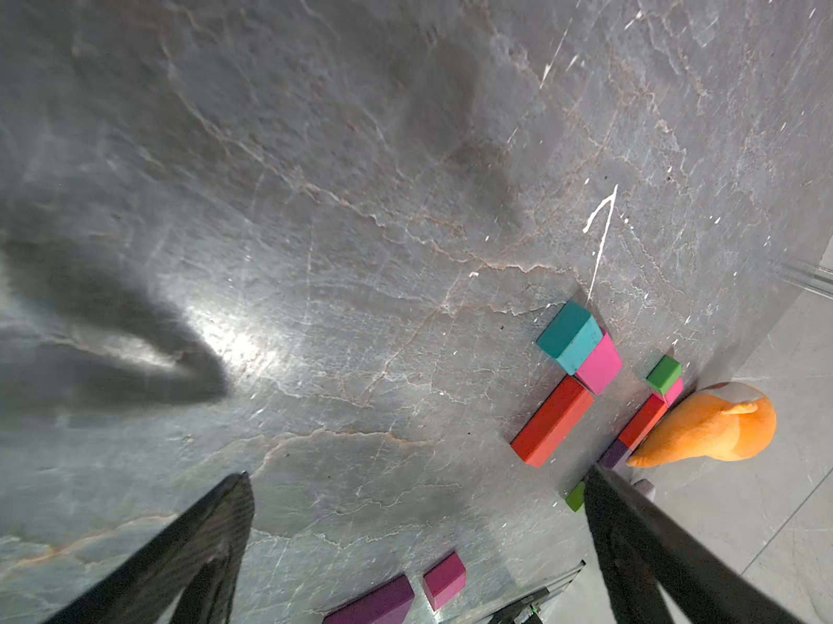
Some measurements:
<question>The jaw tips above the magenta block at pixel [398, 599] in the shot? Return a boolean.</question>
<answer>True.</answer>
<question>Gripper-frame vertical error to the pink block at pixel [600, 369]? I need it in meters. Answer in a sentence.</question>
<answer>The up/down offset of the pink block at pixel [600, 369] from the tool axis, in the tool frame, is 0.048 metres down.</answer>
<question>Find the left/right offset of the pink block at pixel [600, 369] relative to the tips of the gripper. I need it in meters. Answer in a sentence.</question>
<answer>In the left-right direction, the pink block at pixel [600, 369] is displaced from the claw by 0.113 metres to the right.</answer>
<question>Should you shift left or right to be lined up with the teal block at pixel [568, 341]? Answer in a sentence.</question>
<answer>To reach the teal block at pixel [568, 341], the hand has to go right.</answer>
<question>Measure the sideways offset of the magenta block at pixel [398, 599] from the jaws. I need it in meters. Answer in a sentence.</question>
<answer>Lining my fingers up with the magenta block at pixel [398, 599] takes a sideways move of 0.014 metres to the left.</answer>
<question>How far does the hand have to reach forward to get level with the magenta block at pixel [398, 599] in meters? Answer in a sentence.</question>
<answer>The along-axis distance from the fingertips to the magenta block at pixel [398, 599] works out to 0.057 metres.</answer>
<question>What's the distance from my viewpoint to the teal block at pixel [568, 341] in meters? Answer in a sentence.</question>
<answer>The camera sees the teal block at pixel [568, 341] at a depth of 0.180 metres.</answer>
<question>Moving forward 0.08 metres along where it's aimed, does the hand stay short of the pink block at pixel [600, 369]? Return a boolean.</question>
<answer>True</answer>
